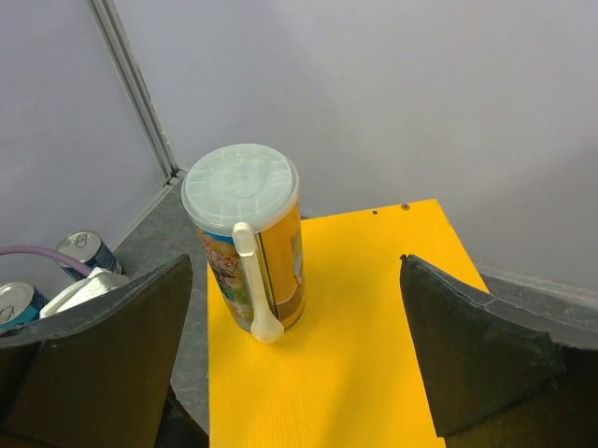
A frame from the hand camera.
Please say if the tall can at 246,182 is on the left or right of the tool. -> left
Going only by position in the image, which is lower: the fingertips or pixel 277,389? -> pixel 277,389
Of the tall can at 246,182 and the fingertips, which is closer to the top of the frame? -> the tall can at 246,182
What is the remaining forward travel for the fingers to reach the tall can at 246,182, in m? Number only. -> 0.065
